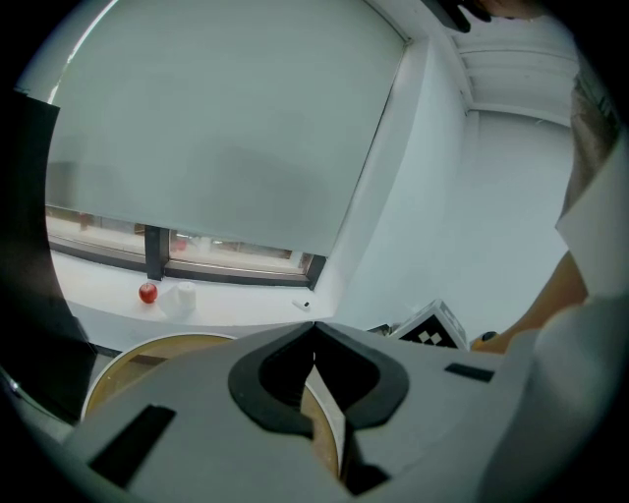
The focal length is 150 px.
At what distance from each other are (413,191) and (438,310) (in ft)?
2.784

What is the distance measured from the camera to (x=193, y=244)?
0.739m

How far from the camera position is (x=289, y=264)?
1.148 metres

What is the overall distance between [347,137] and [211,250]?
1.009 m

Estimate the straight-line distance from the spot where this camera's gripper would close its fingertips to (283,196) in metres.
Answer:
0.611

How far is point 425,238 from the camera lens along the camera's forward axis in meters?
1.039

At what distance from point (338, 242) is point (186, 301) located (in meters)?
0.815

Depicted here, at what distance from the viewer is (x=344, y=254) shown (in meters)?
0.831

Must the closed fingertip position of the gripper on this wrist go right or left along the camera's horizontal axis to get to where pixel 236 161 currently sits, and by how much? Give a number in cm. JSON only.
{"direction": "left", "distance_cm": 30.6}

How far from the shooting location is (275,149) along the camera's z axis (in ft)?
1.714

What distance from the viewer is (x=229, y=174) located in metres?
0.484

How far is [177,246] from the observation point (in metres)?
0.676

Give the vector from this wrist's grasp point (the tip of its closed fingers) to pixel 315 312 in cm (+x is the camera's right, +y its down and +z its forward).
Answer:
(-0.2, 29.6, 69.8)

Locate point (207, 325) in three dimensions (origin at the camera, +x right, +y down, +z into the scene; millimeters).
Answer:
(-416, 289, 470)

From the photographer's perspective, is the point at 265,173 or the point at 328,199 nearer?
the point at 265,173

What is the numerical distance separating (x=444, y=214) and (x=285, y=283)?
152.5 cm

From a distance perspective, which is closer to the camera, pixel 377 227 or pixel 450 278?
pixel 377 227

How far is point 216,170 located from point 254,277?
588 millimetres

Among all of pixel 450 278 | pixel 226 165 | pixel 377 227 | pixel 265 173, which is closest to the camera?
pixel 226 165

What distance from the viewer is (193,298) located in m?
0.488

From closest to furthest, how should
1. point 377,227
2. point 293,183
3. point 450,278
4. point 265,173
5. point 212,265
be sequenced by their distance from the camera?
point 265,173
point 293,183
point 377,227
point 212,265
point 450,278

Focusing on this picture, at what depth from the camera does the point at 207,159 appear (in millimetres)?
423

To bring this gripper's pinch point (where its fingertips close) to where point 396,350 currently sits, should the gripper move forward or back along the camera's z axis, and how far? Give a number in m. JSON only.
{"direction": "back", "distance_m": 0.052}

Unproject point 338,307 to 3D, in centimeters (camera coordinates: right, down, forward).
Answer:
(13.6, 31.7, 81.3)

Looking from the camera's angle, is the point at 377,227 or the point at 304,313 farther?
the point at 304,313

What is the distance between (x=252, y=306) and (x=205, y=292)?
24.2 cm

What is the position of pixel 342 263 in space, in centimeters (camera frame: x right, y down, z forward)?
(15.8, 6.9, 83.4)
